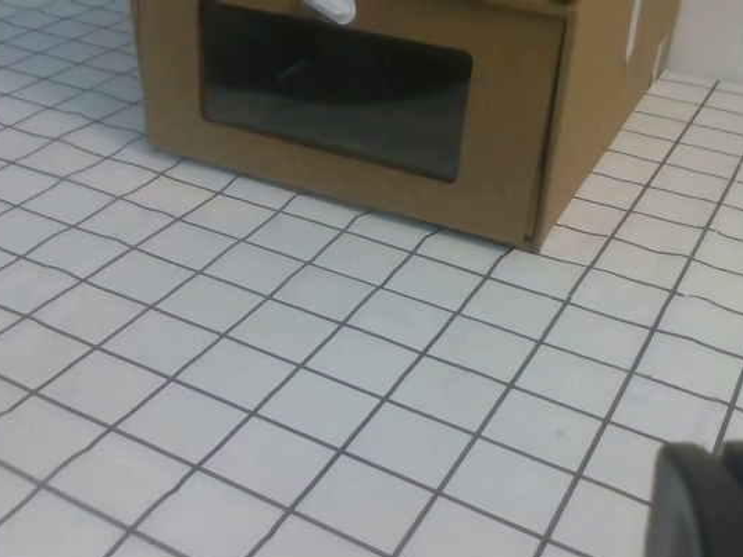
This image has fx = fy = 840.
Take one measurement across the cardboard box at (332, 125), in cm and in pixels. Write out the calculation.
Actual size ≈ 33.3 cm
Edge pixels: (147, 125), (621, 125)
Size in the image = 621 - 147 = 474 px
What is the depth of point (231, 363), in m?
0.415
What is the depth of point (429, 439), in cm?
37.6
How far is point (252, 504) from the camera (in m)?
0.345
